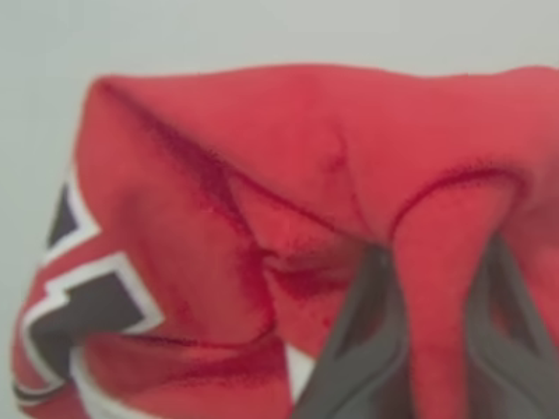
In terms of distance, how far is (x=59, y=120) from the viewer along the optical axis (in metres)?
0.58

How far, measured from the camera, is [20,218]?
0.63 meters

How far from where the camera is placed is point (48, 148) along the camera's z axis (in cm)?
59.6

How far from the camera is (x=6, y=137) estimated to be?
0.60 meters

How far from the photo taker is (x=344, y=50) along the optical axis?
1.669 feet
